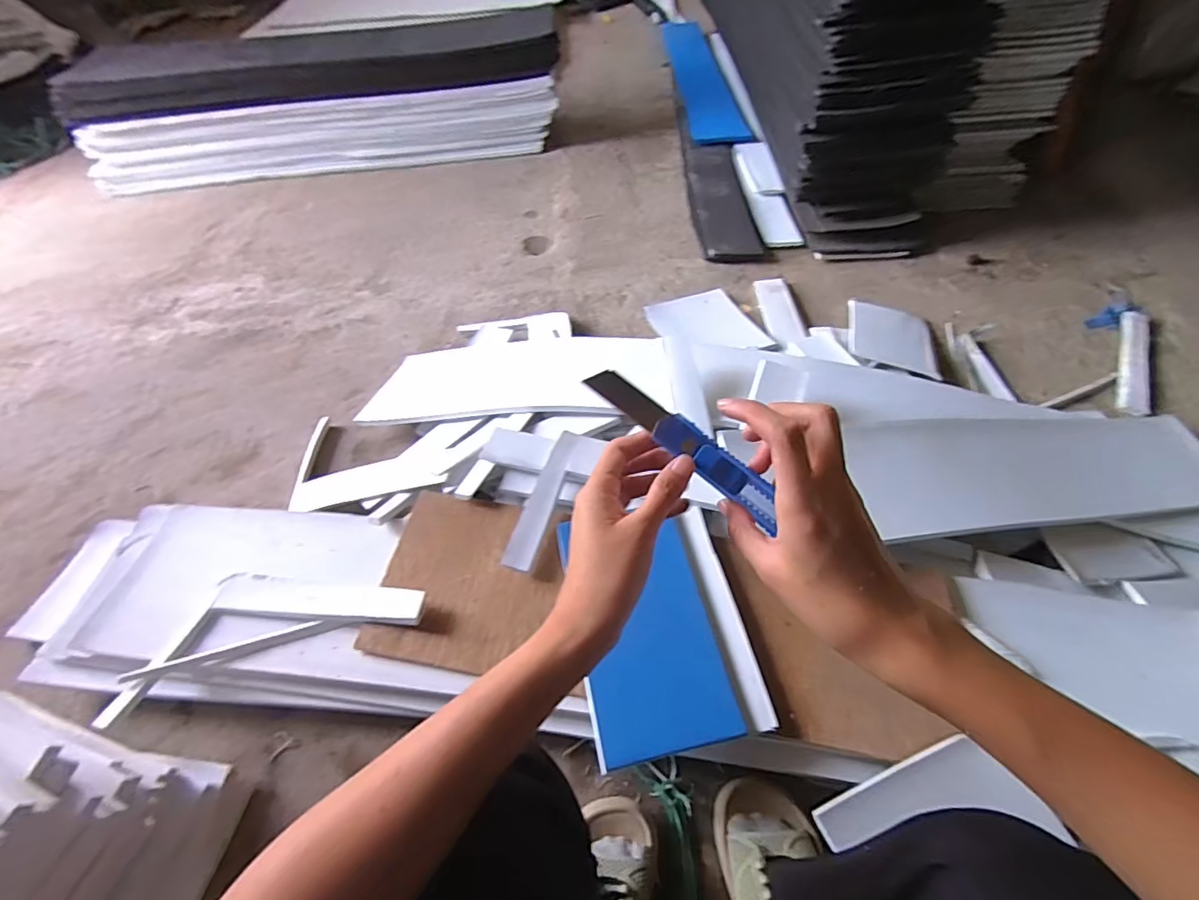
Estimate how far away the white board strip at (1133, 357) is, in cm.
95.6
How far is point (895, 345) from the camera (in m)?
1.00
